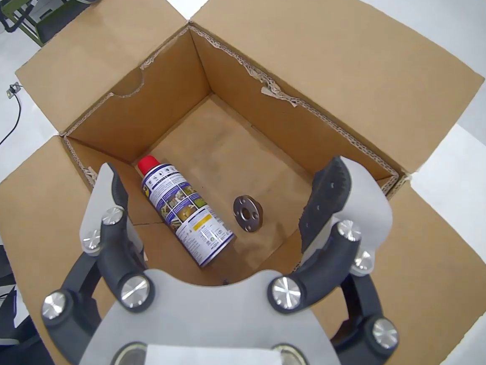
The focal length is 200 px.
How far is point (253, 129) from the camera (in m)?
0.376
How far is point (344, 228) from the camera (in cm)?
7.2
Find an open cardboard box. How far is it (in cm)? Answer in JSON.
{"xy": [327, 58], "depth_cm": 20.5}
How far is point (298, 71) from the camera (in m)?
0.211
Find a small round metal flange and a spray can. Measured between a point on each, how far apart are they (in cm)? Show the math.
Small round metal flange: at (247, 214), depth: about 30.5 cm
Spray can: at (187, 214), depth: about 28.4 cm
Difference across the image: about 8.8 cm
Depth difference = 30.5 - 28.4 = 2.1 cm
Straight-line distance = sqrt(difference across the image^2 + depth difference^2) = sqrt(8.8^2 + 2.1^2) = 9.0 cm
